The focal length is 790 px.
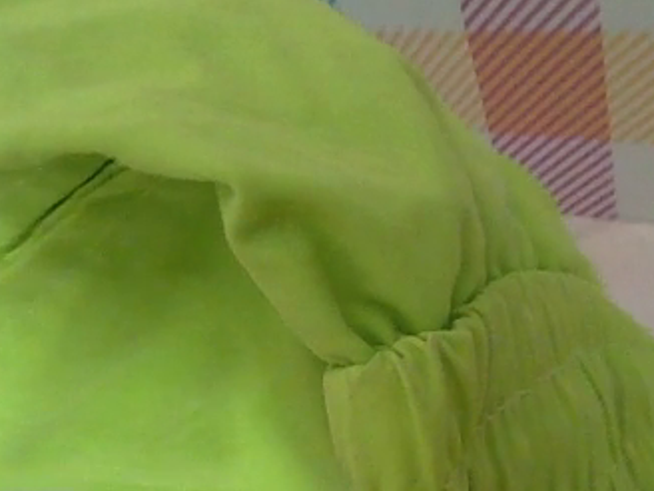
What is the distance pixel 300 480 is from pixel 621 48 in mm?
429

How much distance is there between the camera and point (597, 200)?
1.850 ft

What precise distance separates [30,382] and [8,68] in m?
0.038

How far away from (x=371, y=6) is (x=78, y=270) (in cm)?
46.0

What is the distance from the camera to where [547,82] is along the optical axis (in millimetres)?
505

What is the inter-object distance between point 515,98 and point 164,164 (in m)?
0.476

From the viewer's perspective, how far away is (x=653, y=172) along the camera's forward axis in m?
0.521

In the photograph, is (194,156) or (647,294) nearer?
(194,156)

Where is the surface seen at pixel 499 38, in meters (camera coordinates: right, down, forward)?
(0.111, -0.132, 0.496)

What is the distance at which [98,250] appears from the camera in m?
0.097

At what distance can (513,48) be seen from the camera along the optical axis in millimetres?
498

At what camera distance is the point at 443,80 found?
54.3 centimetres

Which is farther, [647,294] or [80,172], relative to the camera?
[647,294]

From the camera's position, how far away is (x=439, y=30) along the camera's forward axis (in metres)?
0.513

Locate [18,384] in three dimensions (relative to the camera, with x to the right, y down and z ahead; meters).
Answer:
(-0.038, 0.017, 0.101)

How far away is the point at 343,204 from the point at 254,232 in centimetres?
1.1

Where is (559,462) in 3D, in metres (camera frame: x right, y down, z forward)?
(0.035, 0.032, 0.114)

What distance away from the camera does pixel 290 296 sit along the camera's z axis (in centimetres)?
8.6

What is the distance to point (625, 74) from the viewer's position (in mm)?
474

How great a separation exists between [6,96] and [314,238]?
0.126ft
